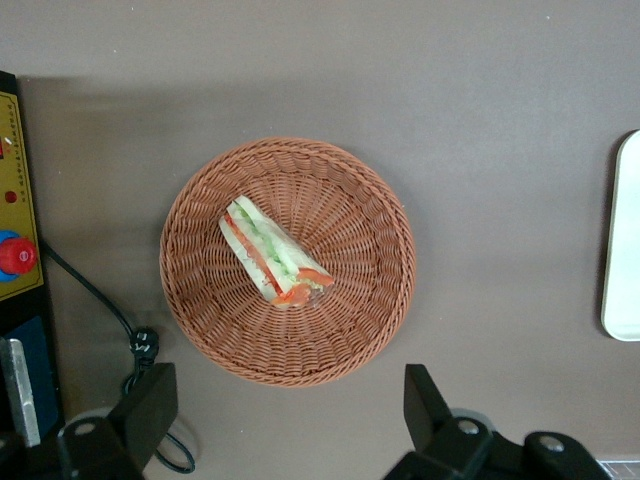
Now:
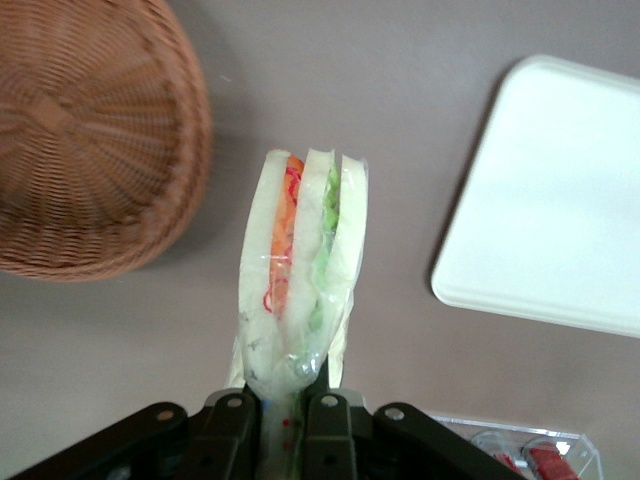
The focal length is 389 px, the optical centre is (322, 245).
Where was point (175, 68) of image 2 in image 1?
[380, 209]
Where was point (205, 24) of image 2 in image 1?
[385, 174]
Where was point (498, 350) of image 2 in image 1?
out of view
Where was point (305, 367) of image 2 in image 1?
moved
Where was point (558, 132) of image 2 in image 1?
out of view
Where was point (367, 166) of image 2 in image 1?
[522, 241]
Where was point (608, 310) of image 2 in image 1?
out of view
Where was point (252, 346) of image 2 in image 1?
moved
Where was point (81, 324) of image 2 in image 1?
[310, 422]
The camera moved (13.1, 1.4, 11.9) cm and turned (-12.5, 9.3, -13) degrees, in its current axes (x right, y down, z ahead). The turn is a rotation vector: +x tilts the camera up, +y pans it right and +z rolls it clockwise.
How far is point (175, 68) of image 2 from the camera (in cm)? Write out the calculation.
Same point in image 1: (380, 209)
Lens distortion: small
Corrected for the turn = (380, 209) rotated by (12.5, -9.3, 13) degrees = (334, 129)
Disparity in x = 334 - 175 = 159 px
Pixels from centre = 334 - 322 = 12 px
Depth = (focal length × move right - pixels from centre × move ahead) / disparity = (389 × 13.1 - 12 × 11.9) / 159 = (5095.9 - 142.8) / 159 = 4953.1 / 159 = 31.2 cm
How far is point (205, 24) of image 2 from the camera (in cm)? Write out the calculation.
Same point in image 1: (385, 174)
Lens distortion: small
Corrected for the turn = (385, 174) rotated by (12.5, -9.3, 13) degrees = (348, 94)
Disparity in x = 348 - 205 = 143 px
Pixels from centre = 348 - 322 = 26 px
Depth = (focal length × move right - pixels from centre × move ahead) / disparity = (389 × 13.1 - 26 × 11.9) / 143 = (5095.9 - 309.4) / 143 = 4786.5 / 143 = 33.5 cm
